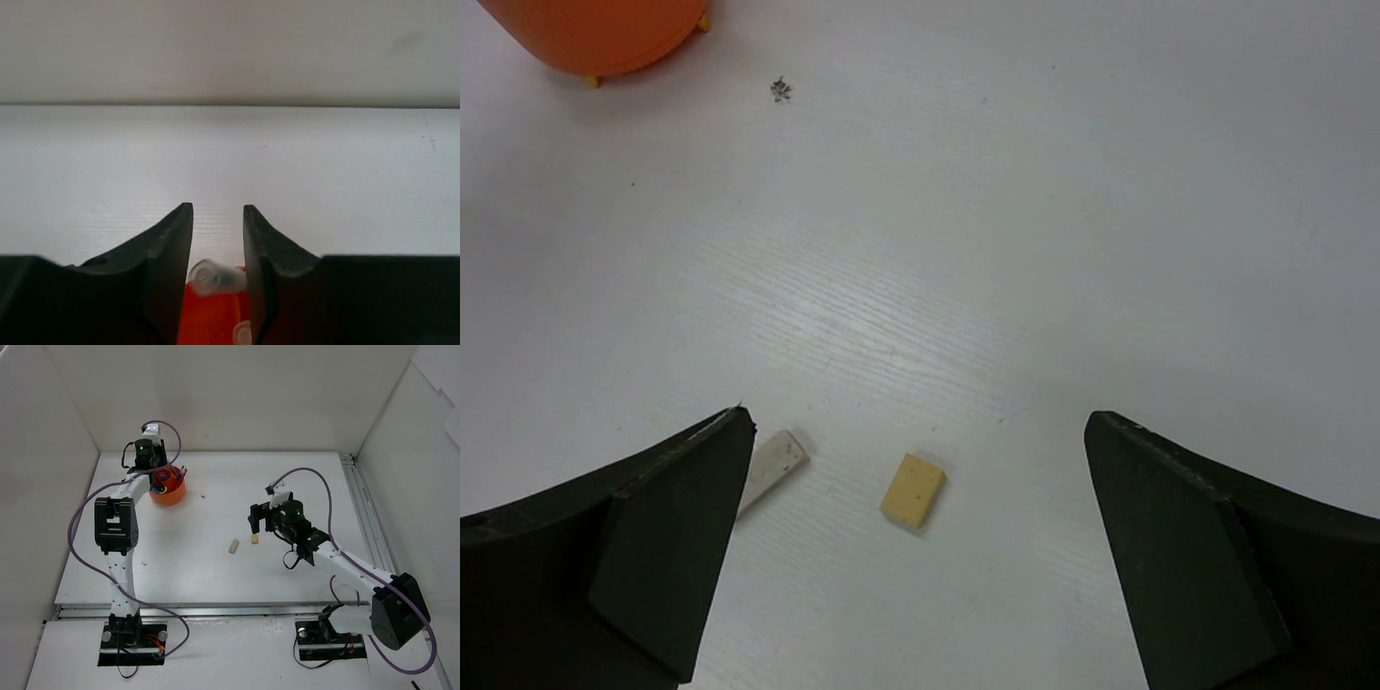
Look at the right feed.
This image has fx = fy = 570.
How far must I push the gripper forward so the fingertips line up with the pale eraser seen at <769, 466>? Roughly is fine.
Answer: 6 cm
How far must I push the gripper forward so the fingertips line up with the yellowish eraser seen at <913, 490>? Roughly is fine.
Answer: 5 cm
Which way must you shift to be aligned with the pale eraser seen at <769, 466>: left or right?
Answer: Left
